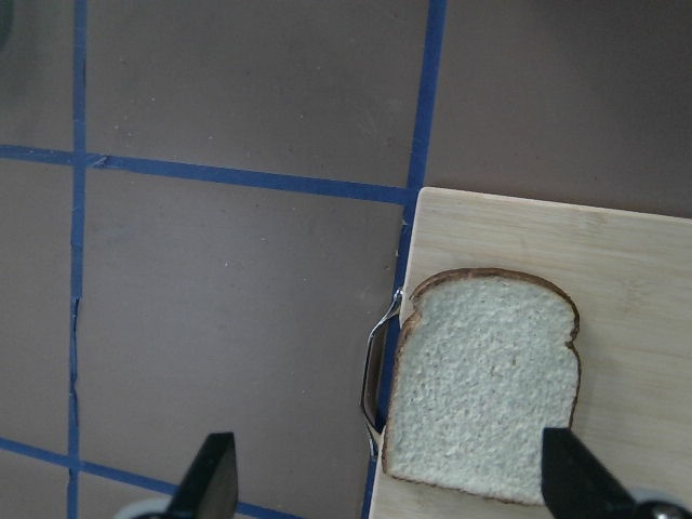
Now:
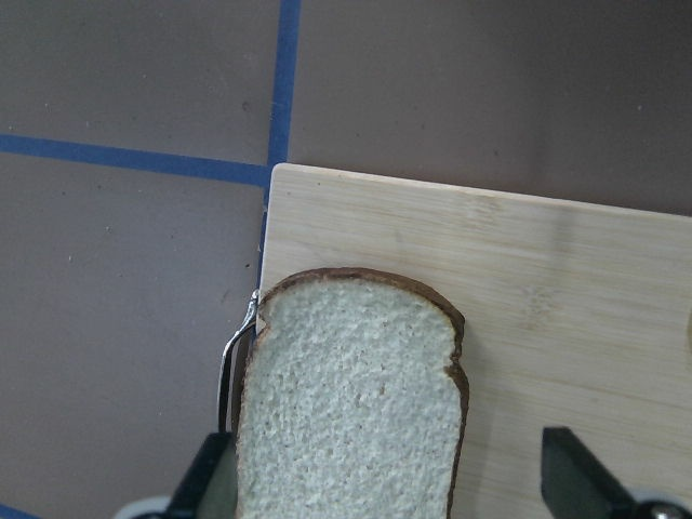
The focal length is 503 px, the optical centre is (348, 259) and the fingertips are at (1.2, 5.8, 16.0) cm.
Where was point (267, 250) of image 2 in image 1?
[412, 255]
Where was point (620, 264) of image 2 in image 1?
out of view
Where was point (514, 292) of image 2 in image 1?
[614, 284]
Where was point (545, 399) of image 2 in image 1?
[637, 365]
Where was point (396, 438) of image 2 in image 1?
[523, 398]
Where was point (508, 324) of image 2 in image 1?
[609, 309]
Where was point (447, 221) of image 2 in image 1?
[562, 231]
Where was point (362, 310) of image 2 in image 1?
[499, 301]
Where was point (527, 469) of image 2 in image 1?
[620, 420]
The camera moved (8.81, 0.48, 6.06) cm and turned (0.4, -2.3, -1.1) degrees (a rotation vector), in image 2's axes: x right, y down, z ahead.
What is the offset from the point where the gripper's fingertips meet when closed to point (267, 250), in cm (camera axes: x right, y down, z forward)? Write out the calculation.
Same point in image 1: (412, 255)
Lens distortion: small
Corrected for the turn = (412, 255) rotated by (-0.4, 2.3, 1.1) degrees = (433, 260)
Disparity in x = 433 − 267 = 166 px
Pixels from centre = 433 − 348 = 85 px
Depth = (focal length × move right − pixels from centre × move ahead) / disparity = (503 × 8.81 − 85 × 6.06) / 166 = (4431.43 − 515.1) / 166 = 3916.33 / 166 = 23.6 cm
Right of the camera = (x − centre x) × depth / focal length = (267 − 348) × 23.6 / 503 = -3.8 cm
Down from the camera = (y − centre y) × depth / focal length = (250 − 259) × 23.6 / 503 = -0.4 cm
Offset = (right, down, depth) − fingertips = (-3.8, -0.4, 23.6) − (1.2, 5.8, 16.0) = (-5.0, -6.2, 7.6) cm
Between the fingers? no
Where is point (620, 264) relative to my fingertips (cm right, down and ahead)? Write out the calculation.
Same point in image 1: out of view, so can't triangulate
Depth ≈ 19.8 cm
Right of the camera = (x − centre x) × depth / focal length = (620 − 348) × 19.8 / 503 = 10.7 cm
Down from the camera = (y − centre y) × depth / focal length = (264 − 259) × 19.8 / 503 = 0.2 cm
Offset = (right, down, depth) − fingertips = (10.7, 0.2, 19.8) − (1.2, 5.8, 16.0) = (9.5, -5.6, 3.8) cm
Between the fingers? no
